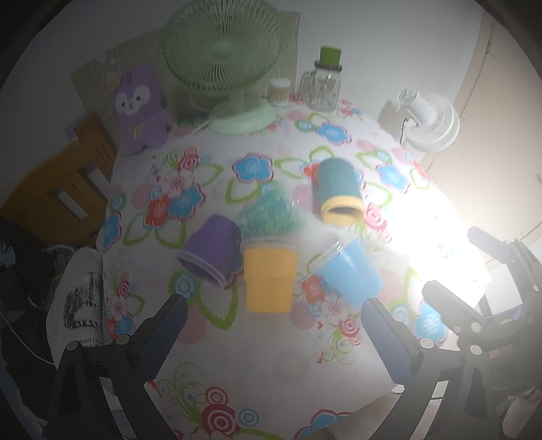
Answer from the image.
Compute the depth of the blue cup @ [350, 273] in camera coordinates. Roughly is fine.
9 inches.

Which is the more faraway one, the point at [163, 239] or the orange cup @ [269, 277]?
The point at [163, 239].

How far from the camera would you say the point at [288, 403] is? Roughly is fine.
8 inches.

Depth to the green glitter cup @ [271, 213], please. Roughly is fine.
10 inches.

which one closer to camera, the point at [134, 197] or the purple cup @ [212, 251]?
The purple cup @ [212, 251].

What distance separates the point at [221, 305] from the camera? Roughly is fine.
10 inches.

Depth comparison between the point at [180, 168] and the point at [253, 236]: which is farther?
The point at [180, 168].

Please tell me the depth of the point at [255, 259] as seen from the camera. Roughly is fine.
9 inches.

